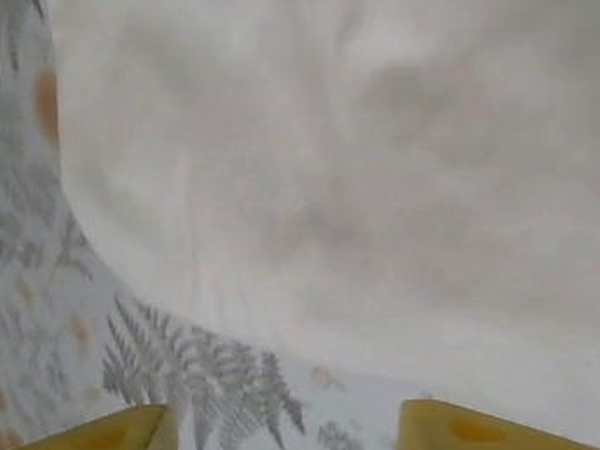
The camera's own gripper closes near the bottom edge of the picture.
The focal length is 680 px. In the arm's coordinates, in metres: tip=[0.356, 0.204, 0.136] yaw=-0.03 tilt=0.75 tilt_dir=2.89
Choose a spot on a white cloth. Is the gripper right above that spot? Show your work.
White cloth: at (409, 82)
Where the gripper would land: (563, 226)
Offset right in the picture ≈ -0.044 m
Offset up in the picture ≈ 0.032 m
Picture right, in the arm's axes = (cos(yaw), sin(yaw)) = (cos(-0.03), sin(-0.03)) = (1.000, -0.030)
Picture up, in the arm's axes = (-sin(yaw), cos(yaw)) = (0.030, 1.000)
Move = offset right * picture right + offset up * picture up = -0.044 * (1.000, -0.030) + 0.032 * (0.030, 1.000) = (-0.043, 0.033) m
Goal = tip + move = (0.356, 0.204) + (-0.043, 0.033) = (0.313, 0.237) m
Distance to move = sqrt((-0.043)^2 + 0.033^2) = 0.054 m
Lined up (within 0.02 m)? 0.054 >= 0.02, so no
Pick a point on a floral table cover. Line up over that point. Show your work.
Floral table cover: at (28, 339)
Where the gripper would land: (563, 226)
Offset right in the picture ≈ -0.335 m
Offset up in the picture ≈ -0.165 m
Picture right, in the arm's axes = (cos(yaw), sin(yaw)) = (cos(-0.03), sin(-0.03)) = (1.000, -0.030)
Picture up, in the arm's axes = (-sin(yaw), cos(yaw)) = (0.030, 1.000)
Move = offset right * picture right + offset up * picture up = -0.335 * (1.000, -0.030) + (-0.165) * (0.030, 1.000) = (-0.340, -0.155) m
Goal = tip + move = (0.356, 0.204) + (-0.340, -0.155) = (0.016, 0.049) m
Distance to move = sqrt((-0.340)^2 + (-0.155)^2) = 0.374 m
Lined up before moving (within 0.02 m)? 0.374 >= 0.02, so no
